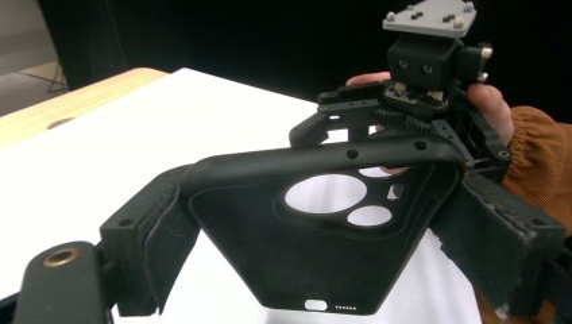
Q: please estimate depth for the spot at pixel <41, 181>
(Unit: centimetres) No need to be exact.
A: 29
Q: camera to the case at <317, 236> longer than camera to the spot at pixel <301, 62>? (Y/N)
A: N
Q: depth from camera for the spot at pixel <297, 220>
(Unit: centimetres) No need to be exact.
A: 9
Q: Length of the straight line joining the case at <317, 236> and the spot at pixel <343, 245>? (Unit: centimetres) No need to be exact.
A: 1
